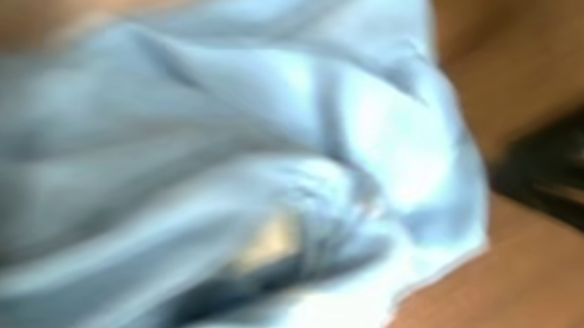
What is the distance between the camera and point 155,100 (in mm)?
239

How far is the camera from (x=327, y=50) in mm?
255

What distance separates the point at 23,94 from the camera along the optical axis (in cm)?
22.7

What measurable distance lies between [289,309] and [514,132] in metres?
0.160

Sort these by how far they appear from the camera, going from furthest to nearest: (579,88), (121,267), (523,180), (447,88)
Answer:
(579,88), (447,88), (523,180), (121,267)

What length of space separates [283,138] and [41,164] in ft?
0.301

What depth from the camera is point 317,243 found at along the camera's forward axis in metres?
0.260

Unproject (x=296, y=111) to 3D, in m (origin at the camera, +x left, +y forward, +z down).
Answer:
(-0.002, 0.250, -0.021)

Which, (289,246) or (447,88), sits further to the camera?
(447,88)

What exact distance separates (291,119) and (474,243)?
0.402 feet

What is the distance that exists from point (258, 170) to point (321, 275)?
0.055 metres

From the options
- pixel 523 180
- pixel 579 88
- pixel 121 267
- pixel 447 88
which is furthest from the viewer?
pixel 579 88

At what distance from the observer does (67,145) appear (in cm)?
22.5

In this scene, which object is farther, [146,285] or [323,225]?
[323,225]

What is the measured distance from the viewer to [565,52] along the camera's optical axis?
33.3 cm

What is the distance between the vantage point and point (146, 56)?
23.6 cm

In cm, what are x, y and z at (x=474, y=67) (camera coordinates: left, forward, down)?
(-9.2, 31.4, -4.9)

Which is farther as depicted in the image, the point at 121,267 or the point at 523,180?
the point at 523,180

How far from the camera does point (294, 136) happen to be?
251 millimetres

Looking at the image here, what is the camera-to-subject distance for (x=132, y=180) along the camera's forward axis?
0.230 metres

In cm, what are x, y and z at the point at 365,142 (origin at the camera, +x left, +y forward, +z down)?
(-3.0, 25.8, -0.9)

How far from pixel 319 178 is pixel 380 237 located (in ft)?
0.136

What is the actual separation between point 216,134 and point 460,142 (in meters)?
0.114
